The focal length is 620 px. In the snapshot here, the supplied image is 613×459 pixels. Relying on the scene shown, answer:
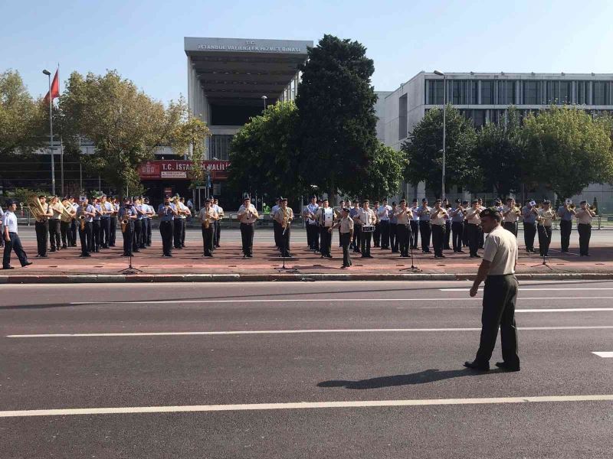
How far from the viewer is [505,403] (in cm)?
575

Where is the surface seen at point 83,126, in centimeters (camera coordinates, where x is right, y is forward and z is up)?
(-1666, 4659, 769)

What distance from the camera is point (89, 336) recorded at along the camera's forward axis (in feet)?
27.9

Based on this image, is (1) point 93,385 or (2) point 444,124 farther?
(2) point 444,124

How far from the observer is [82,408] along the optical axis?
5512mm

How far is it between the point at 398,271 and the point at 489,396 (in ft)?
35.0

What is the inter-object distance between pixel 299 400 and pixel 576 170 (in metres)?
57.4

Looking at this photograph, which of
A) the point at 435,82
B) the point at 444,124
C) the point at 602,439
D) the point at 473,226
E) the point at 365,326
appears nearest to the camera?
the point at 602,439

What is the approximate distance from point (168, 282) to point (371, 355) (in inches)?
350

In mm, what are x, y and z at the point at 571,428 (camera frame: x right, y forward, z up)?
(2165, 5109, -1626)

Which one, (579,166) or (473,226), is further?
(579,166)

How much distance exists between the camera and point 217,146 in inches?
3105

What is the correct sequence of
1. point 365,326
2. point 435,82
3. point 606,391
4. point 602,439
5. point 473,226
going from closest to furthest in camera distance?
point 602,439, point 606,391, point 365,326, point 473,226, point 435,82

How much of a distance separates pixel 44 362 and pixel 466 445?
4.76 m

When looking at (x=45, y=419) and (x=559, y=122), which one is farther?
(x=559, y=122)

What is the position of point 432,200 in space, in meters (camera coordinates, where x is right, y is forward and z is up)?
(14.27, 70.75, 3.34)

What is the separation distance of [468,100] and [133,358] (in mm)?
75607

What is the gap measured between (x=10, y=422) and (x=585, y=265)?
17.2m

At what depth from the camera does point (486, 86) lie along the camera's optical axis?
254ft

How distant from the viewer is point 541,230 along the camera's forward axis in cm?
1977

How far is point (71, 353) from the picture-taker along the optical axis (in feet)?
24.6

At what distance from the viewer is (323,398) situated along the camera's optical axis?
582cm

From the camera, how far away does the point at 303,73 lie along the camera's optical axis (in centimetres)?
4403
